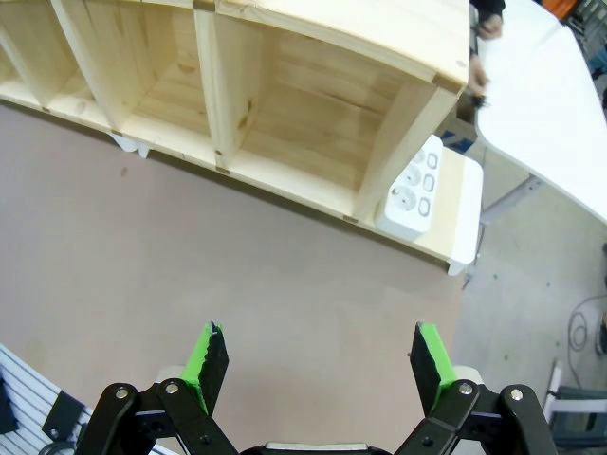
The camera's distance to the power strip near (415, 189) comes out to 46.6 cm.
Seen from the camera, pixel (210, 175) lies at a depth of 52.2 cm.
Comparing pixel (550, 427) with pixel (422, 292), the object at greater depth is pixel (550, 427).
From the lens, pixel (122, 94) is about 41.9 cm away.
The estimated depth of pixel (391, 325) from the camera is 48.5 cm.
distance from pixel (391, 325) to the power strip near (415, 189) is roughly 20.1 cm
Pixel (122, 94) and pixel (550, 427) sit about 209.8 cm from each other.
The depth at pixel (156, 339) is 43.0 cm.
